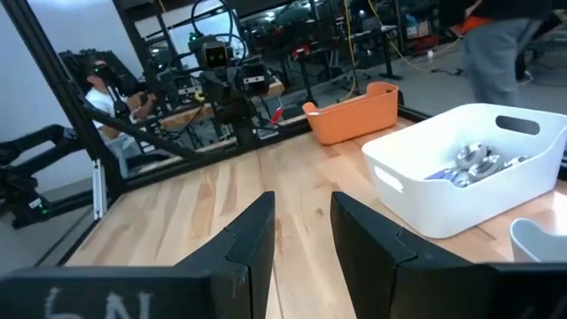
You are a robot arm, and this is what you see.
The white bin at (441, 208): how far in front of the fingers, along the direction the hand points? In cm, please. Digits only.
15.5
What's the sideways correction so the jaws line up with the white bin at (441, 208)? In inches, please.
5.9 right
